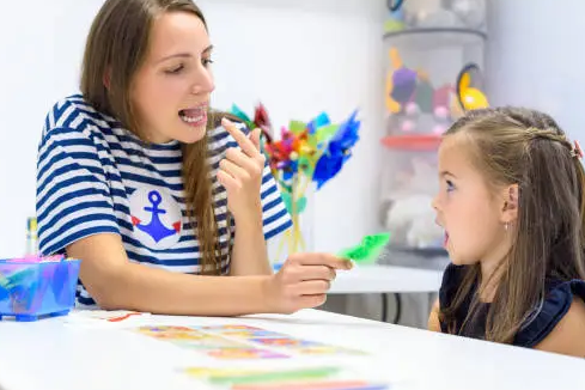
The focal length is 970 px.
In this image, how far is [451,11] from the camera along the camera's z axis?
2537 mm

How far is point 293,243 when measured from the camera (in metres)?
2.42

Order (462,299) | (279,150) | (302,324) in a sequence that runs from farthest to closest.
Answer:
(279,150) → (462,299) → (302,324)

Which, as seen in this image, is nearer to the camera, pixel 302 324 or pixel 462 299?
pixel 302 324

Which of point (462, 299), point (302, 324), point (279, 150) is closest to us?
point (302, 324)

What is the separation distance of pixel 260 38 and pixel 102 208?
1395mm

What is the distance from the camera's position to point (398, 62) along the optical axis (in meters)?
2.61

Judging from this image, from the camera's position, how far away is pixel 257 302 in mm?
1146

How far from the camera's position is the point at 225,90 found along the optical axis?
2.58m

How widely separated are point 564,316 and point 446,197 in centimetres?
26

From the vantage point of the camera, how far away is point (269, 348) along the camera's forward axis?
2.65ft

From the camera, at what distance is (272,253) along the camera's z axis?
91.1 inches

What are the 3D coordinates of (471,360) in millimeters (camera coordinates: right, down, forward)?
(141, 130, 764)

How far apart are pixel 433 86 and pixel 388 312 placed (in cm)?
61

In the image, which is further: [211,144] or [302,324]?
[211,144]

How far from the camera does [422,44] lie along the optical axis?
2584 millimetres

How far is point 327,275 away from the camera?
1.13 m

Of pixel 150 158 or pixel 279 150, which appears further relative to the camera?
pixel 279 150

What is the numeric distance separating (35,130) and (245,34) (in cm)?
62

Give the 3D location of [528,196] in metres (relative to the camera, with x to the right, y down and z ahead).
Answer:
(0.31, 0.00, 1.26)

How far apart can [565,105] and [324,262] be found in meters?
1.47

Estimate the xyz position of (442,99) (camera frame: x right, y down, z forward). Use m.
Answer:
(0.39, -0.25, 2.51)

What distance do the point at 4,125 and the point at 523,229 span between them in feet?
4.91
